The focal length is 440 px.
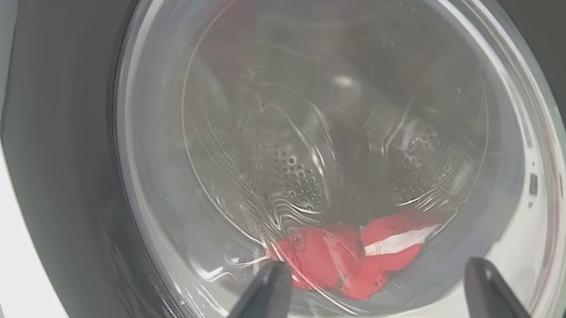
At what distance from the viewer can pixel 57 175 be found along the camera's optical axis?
0.357m

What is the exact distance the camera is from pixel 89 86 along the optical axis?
0.343 m

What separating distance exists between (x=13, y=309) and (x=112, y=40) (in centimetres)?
28.1

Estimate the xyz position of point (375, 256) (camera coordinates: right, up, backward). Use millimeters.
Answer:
(92, -97, -420)

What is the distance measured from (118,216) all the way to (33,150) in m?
0.076

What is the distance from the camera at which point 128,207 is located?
15.13 inches

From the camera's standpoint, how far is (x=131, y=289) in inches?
15.13

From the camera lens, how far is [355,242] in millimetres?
426

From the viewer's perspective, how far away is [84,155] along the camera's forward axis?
0.362 metres

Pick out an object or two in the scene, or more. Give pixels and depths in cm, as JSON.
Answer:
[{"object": "washing machine", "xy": [7, 274], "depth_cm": 42.5}]

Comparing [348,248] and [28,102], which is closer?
[28,102]

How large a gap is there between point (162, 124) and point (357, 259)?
214 mm

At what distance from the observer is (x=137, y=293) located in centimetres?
38.5

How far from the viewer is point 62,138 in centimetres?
35.2

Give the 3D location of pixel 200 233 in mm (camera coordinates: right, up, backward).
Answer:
(-74, -70, -416)

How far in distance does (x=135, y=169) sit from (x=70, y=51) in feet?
0.321
